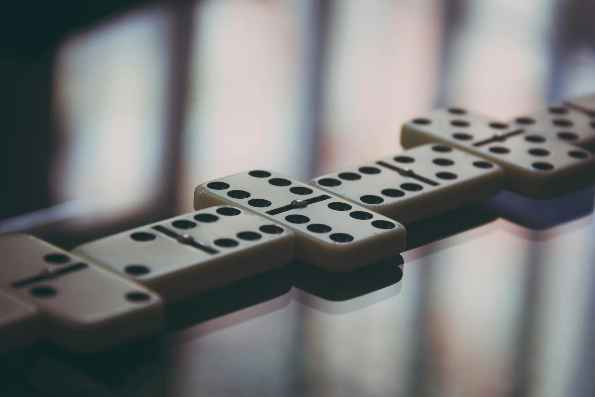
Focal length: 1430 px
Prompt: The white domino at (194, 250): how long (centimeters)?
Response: 5.1 cm

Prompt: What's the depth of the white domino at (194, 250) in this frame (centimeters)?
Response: 33.1 cm

